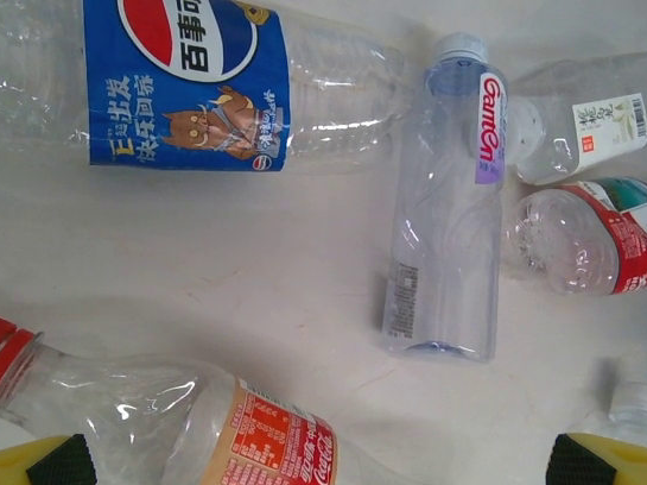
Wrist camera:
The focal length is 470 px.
Measured against the red-capped bottle at <224, 463>, the white-labelled bottle at <594, 125> falls to the right in the image.
the blue-labelled bottle at <190, 84> is the destination; in depth from the camera, the white-labelled bottle at <594, 125> goes closer
Horizontal move in the image needed to bring the white-labelled bottle at <594, 125> to the blue-labelled bottle at <190, 84>: left.
As viewed by the camera, the red-banded bottle at <606, 233> sits, relative to the gripper fingers, on the right.
The answer for where the red-banded bottle at <606, 233> is vertically in the image relative to the blue-labelled bottle at <190, 84> is down.
